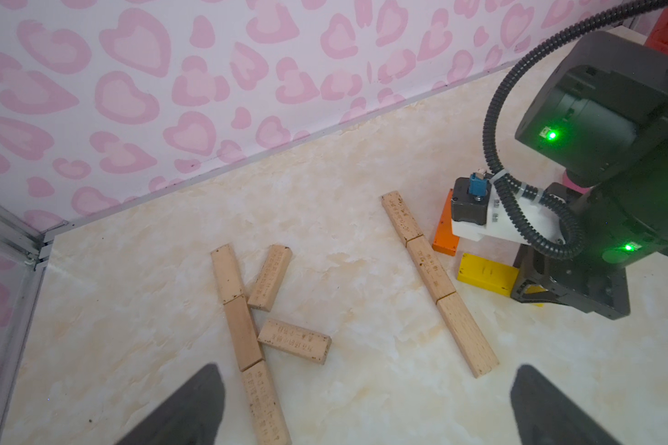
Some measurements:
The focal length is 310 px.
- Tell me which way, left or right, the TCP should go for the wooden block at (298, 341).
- Pretty sure it's left.
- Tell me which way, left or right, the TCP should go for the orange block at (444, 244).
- Pretty sure it's right.
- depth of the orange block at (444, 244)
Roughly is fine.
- Looks like 0.37 m.
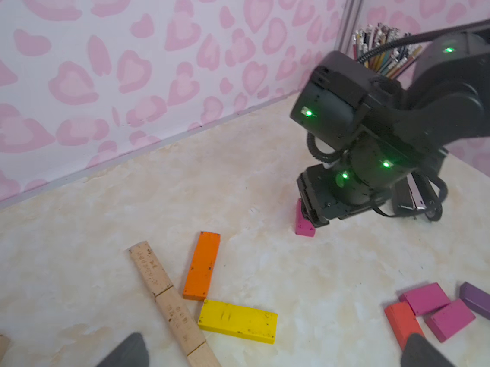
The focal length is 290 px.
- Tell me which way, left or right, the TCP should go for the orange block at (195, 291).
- Pretty sure it's left.
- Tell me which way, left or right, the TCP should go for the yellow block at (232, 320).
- Pretty sure it's left.
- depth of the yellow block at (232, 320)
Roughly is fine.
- Looks like 0.34 m.
